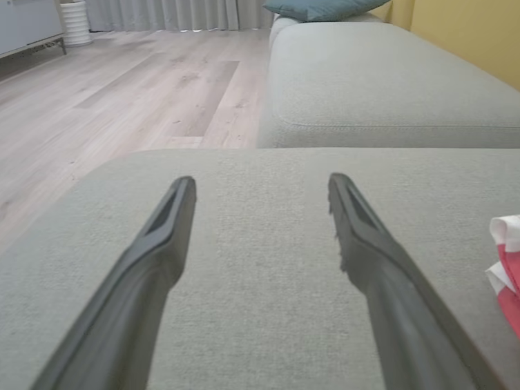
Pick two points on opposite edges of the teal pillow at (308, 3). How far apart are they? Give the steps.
Physical size ≈ 65.0 cm
Edges: (263, 5), (389, 0)
Size in pixels = √((389 − 263)² + (5 − 0)²) = 126 px
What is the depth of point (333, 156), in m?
0.436
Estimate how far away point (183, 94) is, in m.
1.792
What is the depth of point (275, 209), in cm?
33.0
